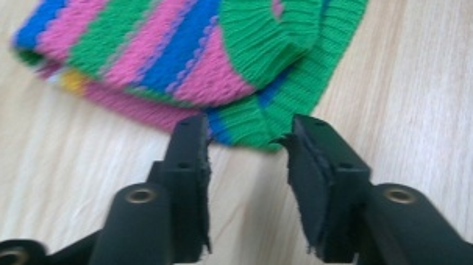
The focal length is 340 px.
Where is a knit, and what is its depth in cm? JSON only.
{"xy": [170, 39], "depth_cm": 15.1}
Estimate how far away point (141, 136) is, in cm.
15.0
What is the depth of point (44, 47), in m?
0.155
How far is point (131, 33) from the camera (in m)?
0.155
